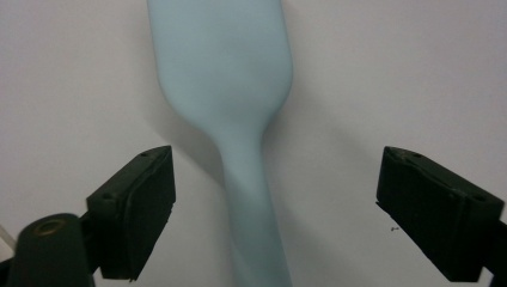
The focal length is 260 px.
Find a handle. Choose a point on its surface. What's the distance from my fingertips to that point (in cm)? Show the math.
Where the fingertips would meet: pixel (273, 158), depth ≈ 11.2 cm
Handle: pixel (260, 261), depth ≈ 12.0 cm
Forward = object depth - fingertip depth = 12.0 - 11.2 = 0.8 cm
Right of the fingertips ≈ -0.6 cm
Down from the fingertips ≈ 4.8 cm
Distance = √(forward² + right² + down²) = √(0.8² + (-0.6)² + 4.8²) = 4.9 cm
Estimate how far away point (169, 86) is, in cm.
12.8
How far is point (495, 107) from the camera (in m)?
0.179
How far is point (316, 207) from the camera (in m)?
0.157
